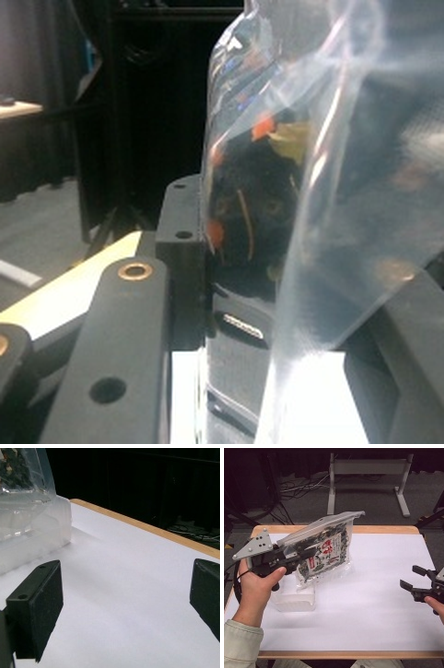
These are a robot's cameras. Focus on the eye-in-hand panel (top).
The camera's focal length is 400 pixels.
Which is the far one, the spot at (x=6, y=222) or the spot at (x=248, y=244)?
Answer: The spot at (x=6, y=222)
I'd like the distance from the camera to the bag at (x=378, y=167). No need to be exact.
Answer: Approx. 6 cm
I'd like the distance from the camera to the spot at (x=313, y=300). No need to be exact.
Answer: Approx. 7 cm
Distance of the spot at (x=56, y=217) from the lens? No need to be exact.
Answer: Approx. 223 cm
